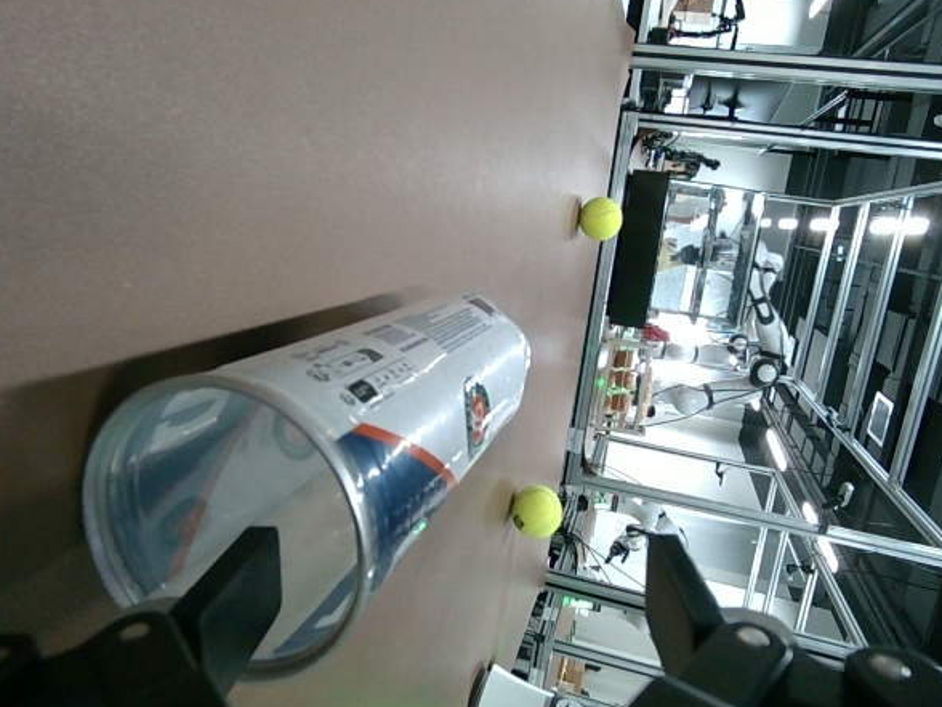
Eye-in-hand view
[request] The can located at <332, 438>: lateral and vertical shift needed to align the TCP? (Unit: centimetres)
[reply] 2.9 centimetres to the left / 3.9 centimetres up
[request] what depth is the can located at <332, 438> at
(Unit: centimetres)
[reply] approximately 14.3 centimetres
